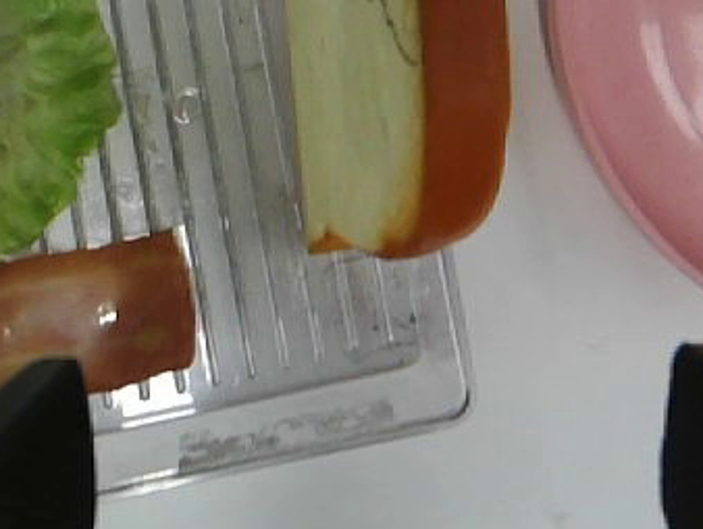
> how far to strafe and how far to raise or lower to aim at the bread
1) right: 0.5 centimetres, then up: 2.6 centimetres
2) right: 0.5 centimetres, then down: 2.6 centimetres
1
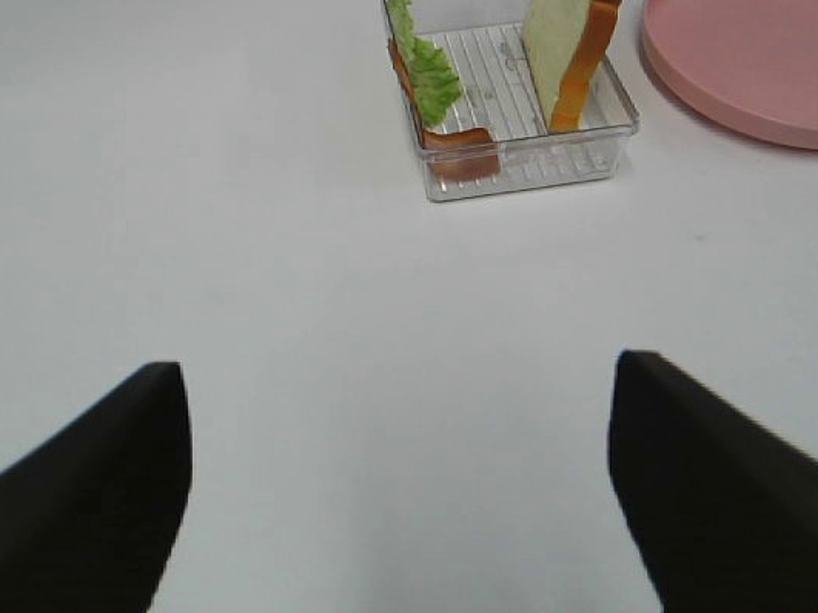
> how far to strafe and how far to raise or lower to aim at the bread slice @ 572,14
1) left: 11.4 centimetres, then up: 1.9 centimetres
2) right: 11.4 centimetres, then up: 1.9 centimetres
2
